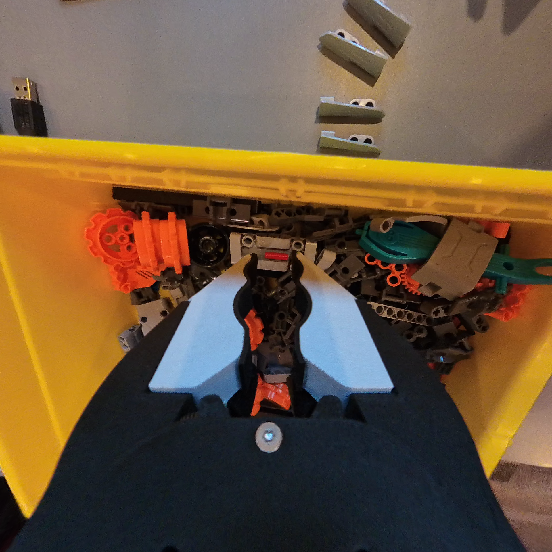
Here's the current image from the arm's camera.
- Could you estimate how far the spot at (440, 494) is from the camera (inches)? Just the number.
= 1.7
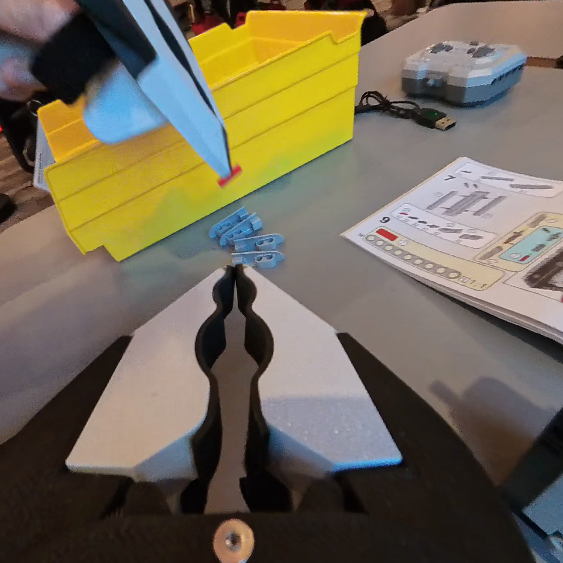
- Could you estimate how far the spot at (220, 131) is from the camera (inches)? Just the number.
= 7.3
